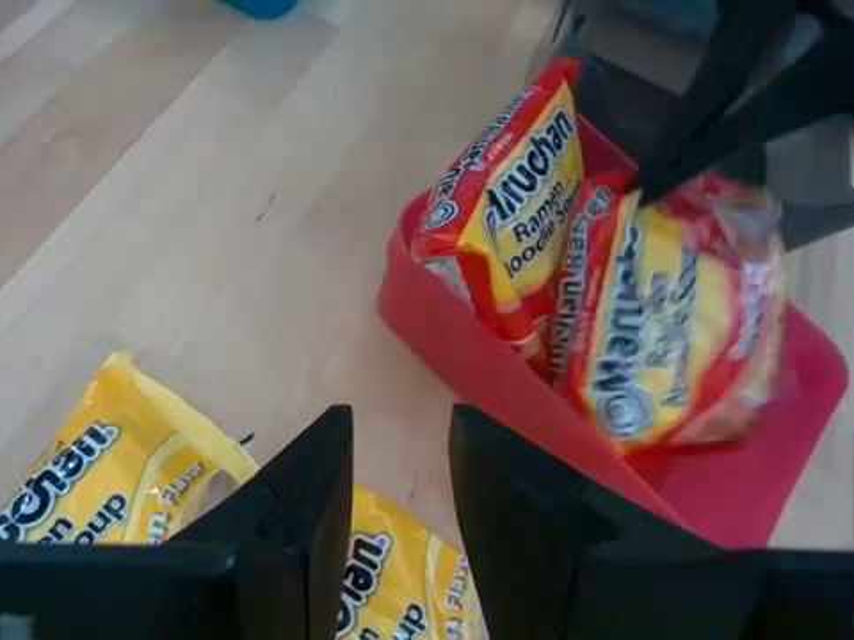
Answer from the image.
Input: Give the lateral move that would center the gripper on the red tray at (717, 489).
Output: Right by 15.8 cm.
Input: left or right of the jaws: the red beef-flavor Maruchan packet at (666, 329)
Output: Right.
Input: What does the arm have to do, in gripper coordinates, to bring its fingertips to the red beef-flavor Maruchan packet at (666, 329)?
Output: Right by 11.2 cm, down by 2.0 cm, forward by 10.8 cm.
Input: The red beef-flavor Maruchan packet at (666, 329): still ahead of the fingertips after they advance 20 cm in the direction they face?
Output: No.
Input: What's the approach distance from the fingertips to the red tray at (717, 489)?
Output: 12.1 cm.
